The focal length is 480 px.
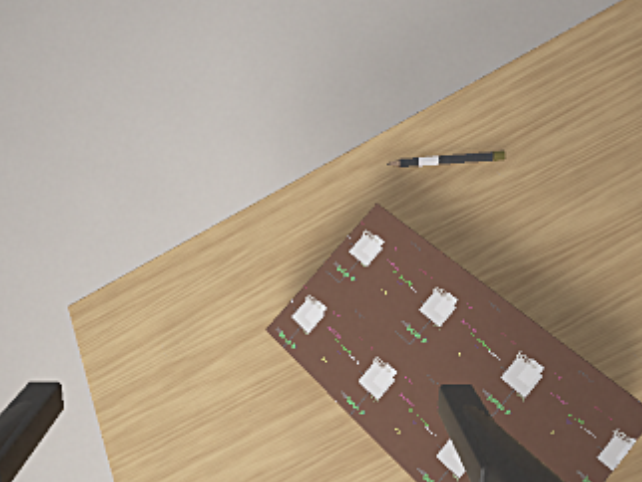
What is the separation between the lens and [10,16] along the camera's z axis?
1.849m

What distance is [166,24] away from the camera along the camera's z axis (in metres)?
1.677

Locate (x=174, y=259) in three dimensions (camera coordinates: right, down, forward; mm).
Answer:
(-166, 20, 534)

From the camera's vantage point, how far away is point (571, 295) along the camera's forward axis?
454 mm

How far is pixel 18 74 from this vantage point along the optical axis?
5.758 ft

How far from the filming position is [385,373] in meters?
0.413

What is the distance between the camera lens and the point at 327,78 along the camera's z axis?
58.83 inches

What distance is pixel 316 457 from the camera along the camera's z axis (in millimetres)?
459

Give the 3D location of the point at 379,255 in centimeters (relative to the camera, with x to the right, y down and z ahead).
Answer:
(5.2, 1.2, 43.8)

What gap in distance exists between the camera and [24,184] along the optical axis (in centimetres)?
161.3
